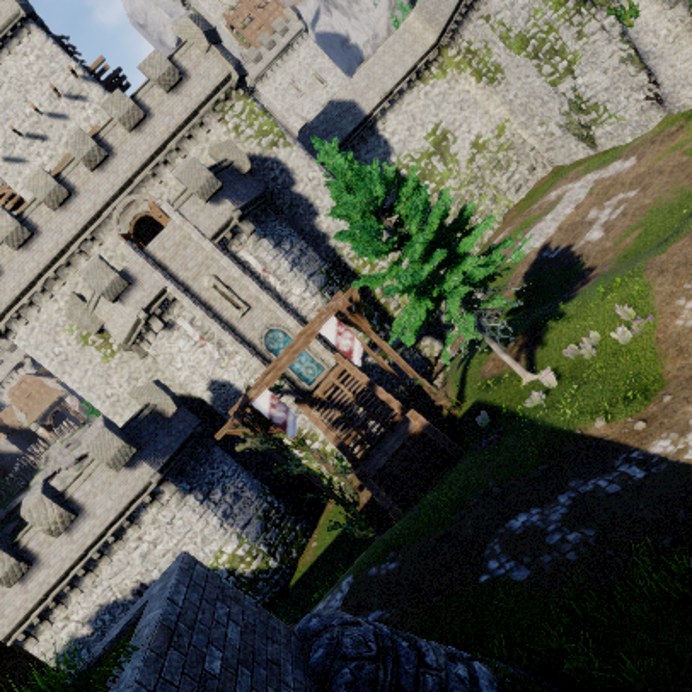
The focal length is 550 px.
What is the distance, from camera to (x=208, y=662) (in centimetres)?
491

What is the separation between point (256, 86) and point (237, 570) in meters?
67.0

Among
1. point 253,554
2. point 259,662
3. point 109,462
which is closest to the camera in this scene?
point 259,662

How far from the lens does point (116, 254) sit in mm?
32697

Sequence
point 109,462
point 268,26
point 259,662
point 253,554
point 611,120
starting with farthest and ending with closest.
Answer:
point 268,26, point 611,120, point 253,554, point 109,462, point 259,662

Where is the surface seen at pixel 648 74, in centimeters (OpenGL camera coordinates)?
(1695, 1503, -3082)

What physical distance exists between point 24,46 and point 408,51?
27352 mm

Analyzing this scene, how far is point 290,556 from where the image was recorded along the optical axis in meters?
27.6

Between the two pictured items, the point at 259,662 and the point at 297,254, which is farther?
the point at 297,254

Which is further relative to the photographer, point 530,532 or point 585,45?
point 585,45

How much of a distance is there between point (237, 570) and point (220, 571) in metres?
0.82

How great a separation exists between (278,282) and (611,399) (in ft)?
63.8

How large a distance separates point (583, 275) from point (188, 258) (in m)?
19.9

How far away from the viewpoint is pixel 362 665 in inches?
249

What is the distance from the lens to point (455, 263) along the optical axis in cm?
1920

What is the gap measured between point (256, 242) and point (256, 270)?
1446 millimetres

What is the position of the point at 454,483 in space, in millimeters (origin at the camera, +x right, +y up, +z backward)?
(3259, -4127, -15810)

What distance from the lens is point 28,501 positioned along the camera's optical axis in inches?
976

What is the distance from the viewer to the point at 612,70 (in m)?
32.7

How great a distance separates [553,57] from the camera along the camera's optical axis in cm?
3553

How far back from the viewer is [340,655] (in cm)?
640

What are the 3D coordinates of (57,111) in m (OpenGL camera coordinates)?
(-20.68, 16.68, -42.25)

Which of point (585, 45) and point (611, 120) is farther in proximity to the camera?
point (611, 120)
